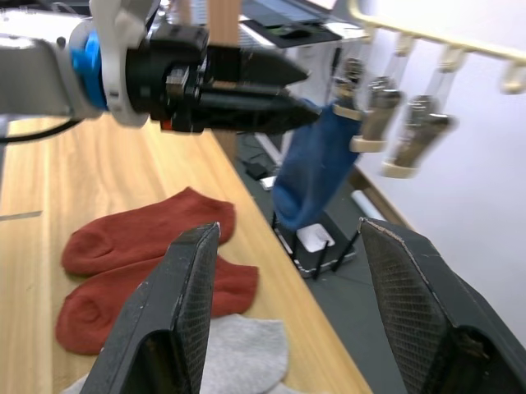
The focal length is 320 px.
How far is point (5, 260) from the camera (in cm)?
33.3
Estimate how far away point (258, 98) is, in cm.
18.9
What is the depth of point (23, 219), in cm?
37.4
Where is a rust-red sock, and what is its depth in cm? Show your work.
Pixel: (119, 240)
Edge pixels: (64, 250), (233, 208)
Apparent span = √((233 - 64)² + (250 - 208)²) = 174 px
Real span ≈ 19.2 cm
Depth = focal length · real span / apparent span = 320 · 19.2 / 174 = 35.3 cm
